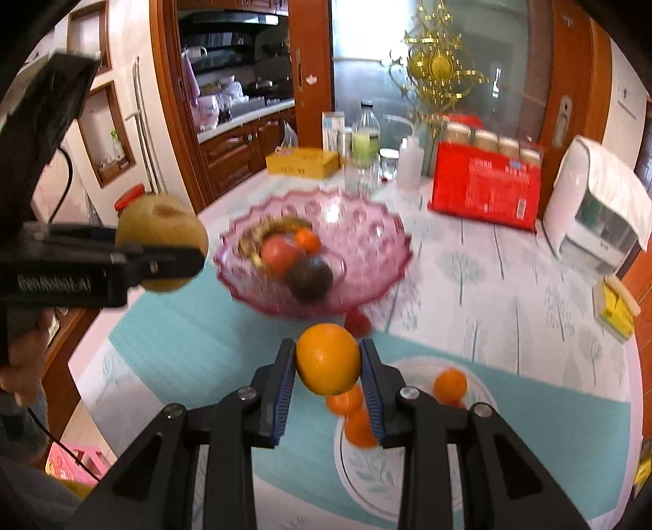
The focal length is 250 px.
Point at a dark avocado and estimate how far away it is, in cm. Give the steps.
Location: (309, 280)
Edge pixels: (293, 295), (326, 262)
Size in pixels = √((326 - 293)² + (295 - 262)²) = 47 px
Actual size ≈ 5.9 cm
Depth = focal length × actual size / size in pixels = 250 × 5.9 / 47 = 31.4 cm
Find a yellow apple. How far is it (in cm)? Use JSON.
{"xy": [155, 219], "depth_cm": 12.0}
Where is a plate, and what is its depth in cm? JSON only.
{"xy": [365, 241], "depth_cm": 39.8}
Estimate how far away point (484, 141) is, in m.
0.389
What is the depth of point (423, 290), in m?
0.361
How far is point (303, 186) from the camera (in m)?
0.586
